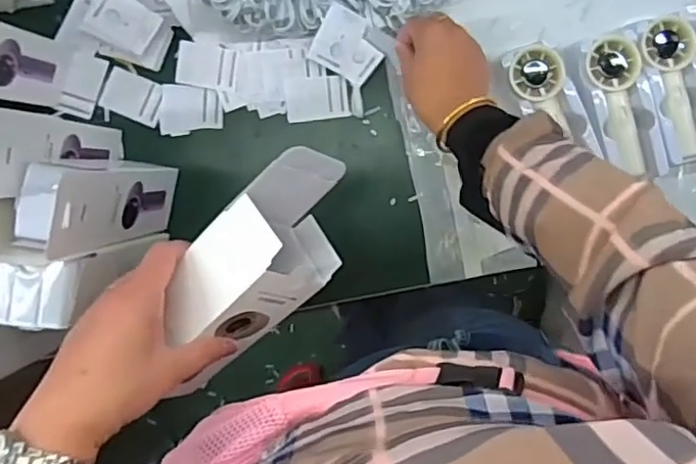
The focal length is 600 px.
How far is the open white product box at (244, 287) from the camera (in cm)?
46.1
